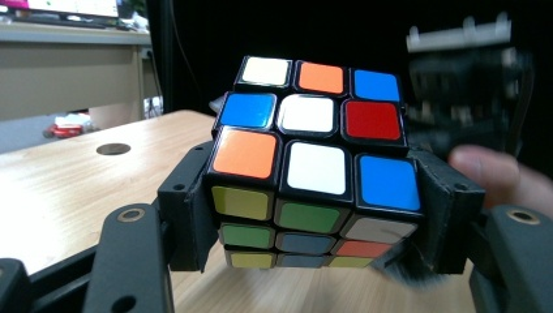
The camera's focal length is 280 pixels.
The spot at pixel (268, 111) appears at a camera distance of 9.5 cm.
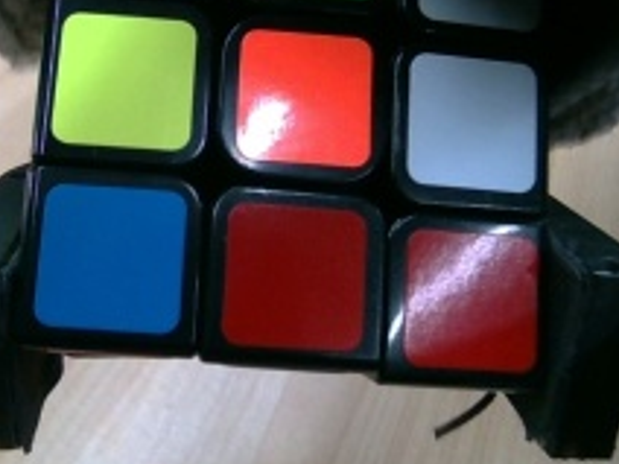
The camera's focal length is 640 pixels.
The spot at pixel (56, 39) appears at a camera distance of 7.5 cm.
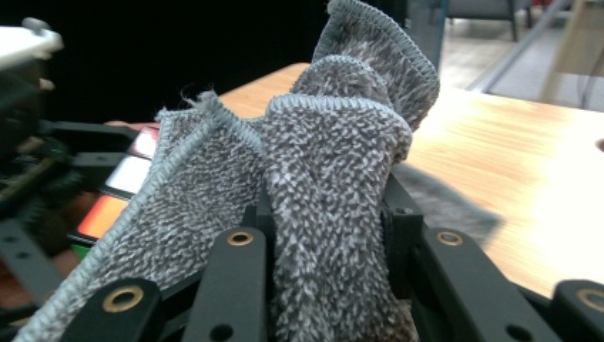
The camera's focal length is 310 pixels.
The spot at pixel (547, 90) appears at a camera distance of 131.4 cm.
